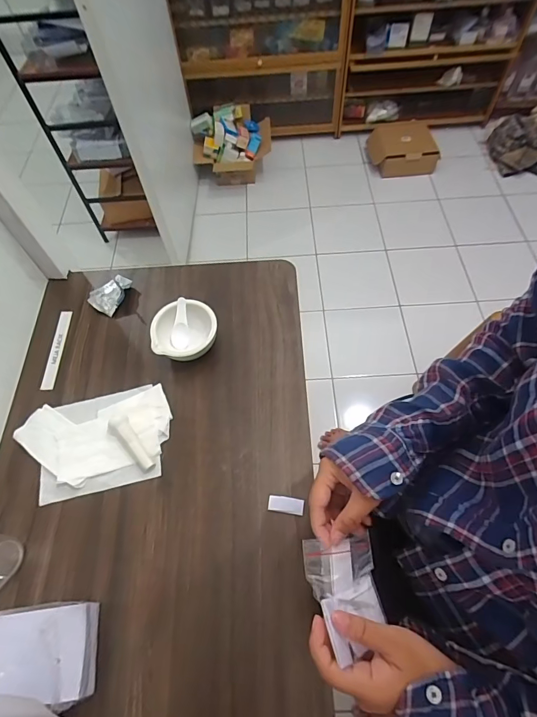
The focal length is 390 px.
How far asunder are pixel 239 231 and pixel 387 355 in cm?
92.1

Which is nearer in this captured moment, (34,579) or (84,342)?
(34,579)

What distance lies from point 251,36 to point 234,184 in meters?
0.63

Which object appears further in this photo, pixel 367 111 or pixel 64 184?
pixel 367 111

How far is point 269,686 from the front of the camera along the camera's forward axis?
0.42 meters

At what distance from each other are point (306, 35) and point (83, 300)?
180.1cm

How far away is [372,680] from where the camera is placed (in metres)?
0.28

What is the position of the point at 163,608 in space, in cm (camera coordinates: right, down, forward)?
(-12.4, 29.3, 45.3)

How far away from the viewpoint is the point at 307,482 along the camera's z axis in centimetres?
51.2

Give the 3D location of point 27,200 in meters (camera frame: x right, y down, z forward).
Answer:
(-1.130, -0.744, 1.810)

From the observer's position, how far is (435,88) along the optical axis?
196.7 centimetres

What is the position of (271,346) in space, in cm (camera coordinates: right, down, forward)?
(0.5, -1.9, 61.7)

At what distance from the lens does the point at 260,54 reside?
71.09 inches

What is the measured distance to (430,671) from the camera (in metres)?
0.28

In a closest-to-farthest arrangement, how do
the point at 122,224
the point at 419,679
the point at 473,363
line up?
the point at 419,679
the point at 473,363
the point at 122,224

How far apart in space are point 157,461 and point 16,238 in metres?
0.42

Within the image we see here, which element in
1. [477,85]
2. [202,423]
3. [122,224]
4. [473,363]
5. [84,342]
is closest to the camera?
[473,363]

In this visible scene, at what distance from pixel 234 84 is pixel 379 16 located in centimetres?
72.1

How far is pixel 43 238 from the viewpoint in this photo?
192.2cm

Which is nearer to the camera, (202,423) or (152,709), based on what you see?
(152,709)

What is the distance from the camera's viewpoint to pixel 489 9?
172.1 cm

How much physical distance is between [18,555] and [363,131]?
2396 mm

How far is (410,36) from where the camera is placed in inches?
71.64
